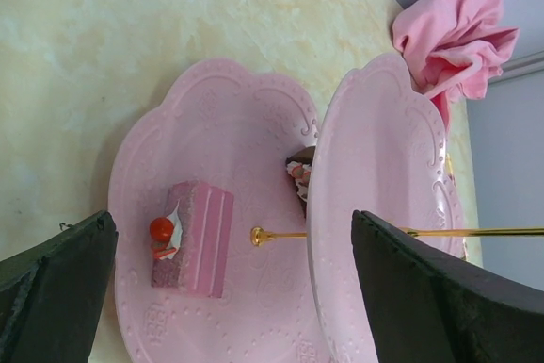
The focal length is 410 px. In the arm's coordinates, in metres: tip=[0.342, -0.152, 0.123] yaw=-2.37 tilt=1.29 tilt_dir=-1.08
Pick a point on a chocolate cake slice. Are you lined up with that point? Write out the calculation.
Chocolate cake slice: at (299, 162)
Where the gripper would land if it went straight down: (102, 245)
Gap right in the picture ≈ 0.159 m
Gap up in the picture ≈ 0.081 m
Picture right, in the arm's axes = (cos(yaw), sin(yaw)) = (cos(-2.37), sin(-2.37)) = (-0.717, -0.697)
Picture up, in the arm's axes = (-sin(yaw), cos(yaw)) = (0.697, -0.717)
Move = gap right * picture right + gap up * picture up = 0.159 * (-0.717, -0.697) + 0.081 * (0.697, -0.717) = (-0.058, -0.169) m
Goal = tip + move = (0.342, -0.152) + (-0.058, -0.169) = (0.284, -0.321) m
Distance to move = sqrt((-0.058)^2 + (-0.169)^2) = 0.179 m
Lined up (within 0.02 m)? 0.179 >= 0.02, so no
